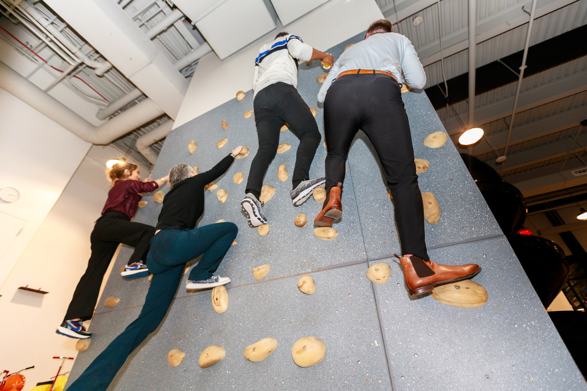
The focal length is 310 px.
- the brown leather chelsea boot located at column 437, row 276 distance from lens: 1.15 m
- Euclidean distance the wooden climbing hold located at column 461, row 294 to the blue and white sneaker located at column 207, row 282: 1.21 m
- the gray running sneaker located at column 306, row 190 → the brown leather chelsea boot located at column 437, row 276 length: 0.76 m
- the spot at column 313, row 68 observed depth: 2.41 m
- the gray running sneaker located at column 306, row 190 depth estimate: 1.64 m
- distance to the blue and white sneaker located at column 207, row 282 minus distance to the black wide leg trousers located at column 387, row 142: 0.34 m
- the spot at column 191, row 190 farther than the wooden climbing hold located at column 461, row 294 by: 0.68 m
